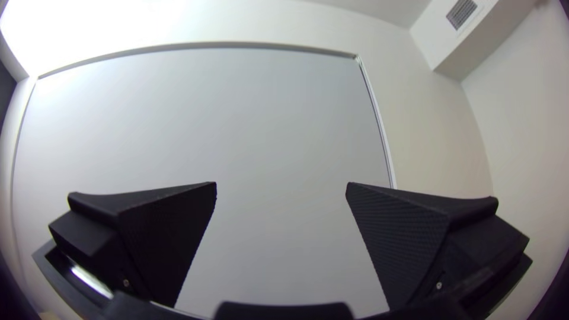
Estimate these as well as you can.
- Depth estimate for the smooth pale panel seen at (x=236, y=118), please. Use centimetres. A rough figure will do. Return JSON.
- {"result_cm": 63}
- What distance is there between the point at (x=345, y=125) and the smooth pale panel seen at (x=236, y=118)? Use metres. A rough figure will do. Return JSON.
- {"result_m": 0.38}
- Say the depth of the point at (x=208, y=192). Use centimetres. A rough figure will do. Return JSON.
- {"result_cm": 9}
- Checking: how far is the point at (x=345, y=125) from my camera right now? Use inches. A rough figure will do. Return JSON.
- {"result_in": 28}
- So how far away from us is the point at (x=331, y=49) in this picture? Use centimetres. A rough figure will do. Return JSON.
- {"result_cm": 83}
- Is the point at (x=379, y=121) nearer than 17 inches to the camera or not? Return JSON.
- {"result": false}
